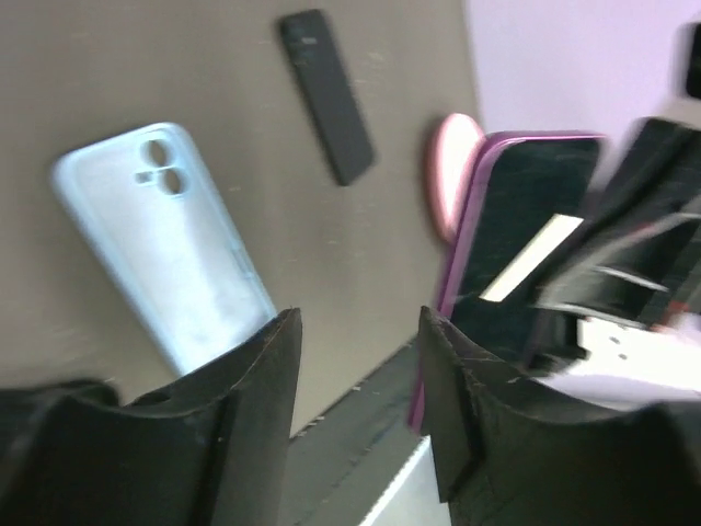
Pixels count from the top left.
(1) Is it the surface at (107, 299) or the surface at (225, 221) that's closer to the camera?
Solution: surface at (107, 299)
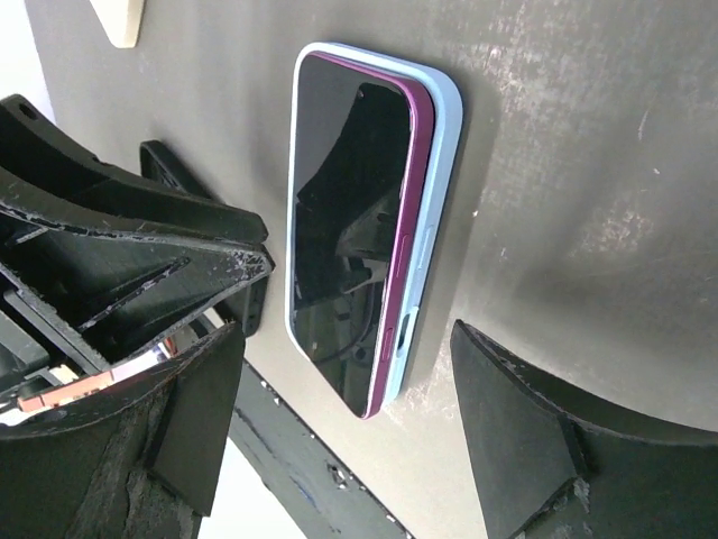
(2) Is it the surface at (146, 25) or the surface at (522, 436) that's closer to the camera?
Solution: surface at (522, 436)
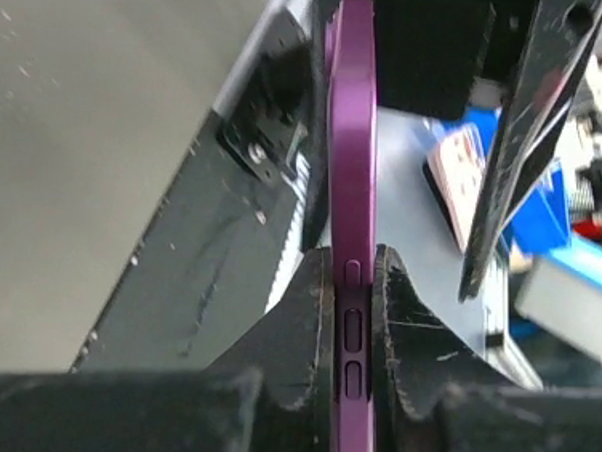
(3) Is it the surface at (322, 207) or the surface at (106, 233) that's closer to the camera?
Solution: surface at (322, 207)
